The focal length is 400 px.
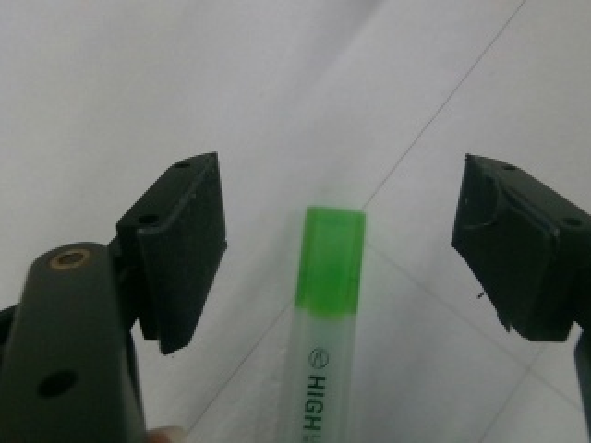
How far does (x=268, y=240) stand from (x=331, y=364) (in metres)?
0.06

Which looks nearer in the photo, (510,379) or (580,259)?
(580,259)

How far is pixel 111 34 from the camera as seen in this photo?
18.1cm

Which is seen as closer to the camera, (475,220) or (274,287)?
(475,220)

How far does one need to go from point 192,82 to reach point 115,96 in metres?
0.03

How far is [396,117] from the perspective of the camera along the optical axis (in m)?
0.17

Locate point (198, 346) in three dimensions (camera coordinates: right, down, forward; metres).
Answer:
(-0.038, 0.050, 0.161)

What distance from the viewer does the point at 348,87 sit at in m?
0.18

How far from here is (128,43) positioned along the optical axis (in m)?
0.18

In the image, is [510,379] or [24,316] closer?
[24,316]

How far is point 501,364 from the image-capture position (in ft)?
0.52

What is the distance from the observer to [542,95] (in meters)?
0.17

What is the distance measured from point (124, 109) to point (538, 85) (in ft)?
0.60

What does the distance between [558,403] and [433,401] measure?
5.1 centimetres

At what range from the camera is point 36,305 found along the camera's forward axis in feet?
0.22

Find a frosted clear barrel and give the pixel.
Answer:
(329,314)

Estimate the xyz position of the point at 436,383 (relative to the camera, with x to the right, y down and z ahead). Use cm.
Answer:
(5.7, 6.5, 15.8)

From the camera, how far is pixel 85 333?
0.200ft
